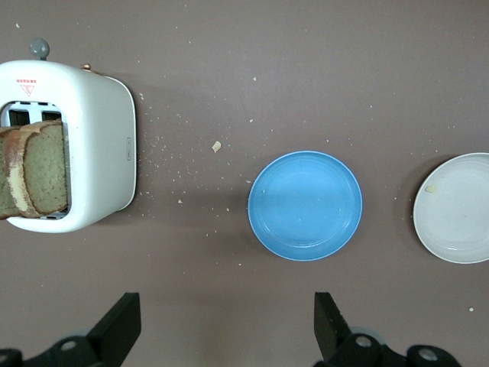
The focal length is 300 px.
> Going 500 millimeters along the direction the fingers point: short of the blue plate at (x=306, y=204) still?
no
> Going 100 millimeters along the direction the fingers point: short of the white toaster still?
yes
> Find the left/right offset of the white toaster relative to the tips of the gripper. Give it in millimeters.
With respect to the gripper tips, the lateral displacement of the white toaster is 189 millimeters to the left.
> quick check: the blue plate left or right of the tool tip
Aligning the TCP with the blue plate requires a shift to the right.
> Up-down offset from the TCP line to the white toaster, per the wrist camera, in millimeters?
For the arm to point straight at the white toaster, its up/down shift in the gripper's own frame is 88 millimeters up.
